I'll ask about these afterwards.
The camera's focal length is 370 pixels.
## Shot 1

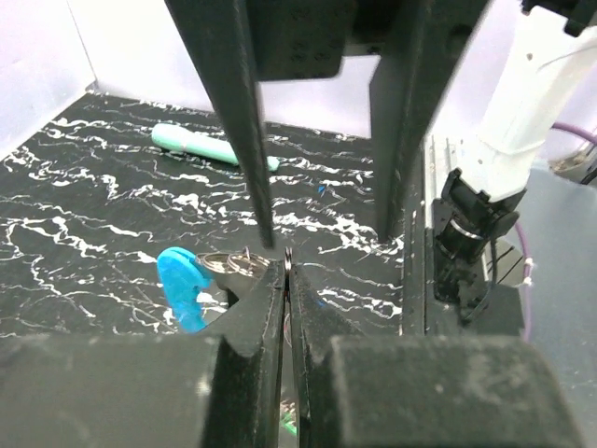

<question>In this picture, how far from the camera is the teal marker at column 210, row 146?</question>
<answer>648 mm</answer>
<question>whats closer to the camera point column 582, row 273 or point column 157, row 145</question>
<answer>Point column 582, row 273</answer>
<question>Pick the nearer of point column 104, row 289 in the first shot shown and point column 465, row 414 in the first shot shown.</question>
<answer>Point column 465, row 414 in the first shot shown</answer>
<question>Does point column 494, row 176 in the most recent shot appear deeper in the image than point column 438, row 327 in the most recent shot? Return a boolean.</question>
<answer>False</answer>
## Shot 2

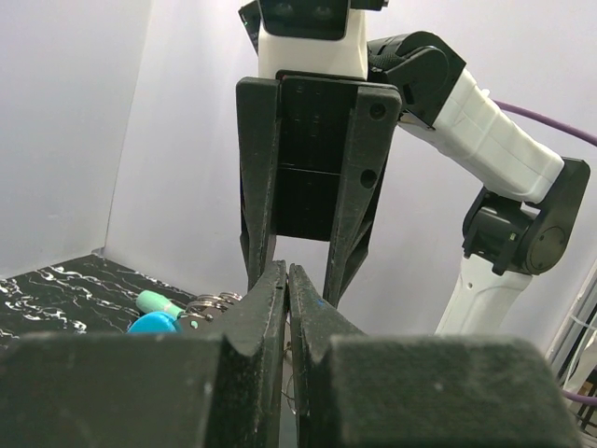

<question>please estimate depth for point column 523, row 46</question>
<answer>636 mm</answer>
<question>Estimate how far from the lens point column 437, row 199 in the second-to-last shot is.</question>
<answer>621 mm</answer>
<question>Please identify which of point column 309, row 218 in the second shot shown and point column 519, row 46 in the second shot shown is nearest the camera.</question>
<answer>Point column 309, row 218 in the second shot shown</answer>
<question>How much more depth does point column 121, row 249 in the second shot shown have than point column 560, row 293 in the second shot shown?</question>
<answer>243 mm</answer>
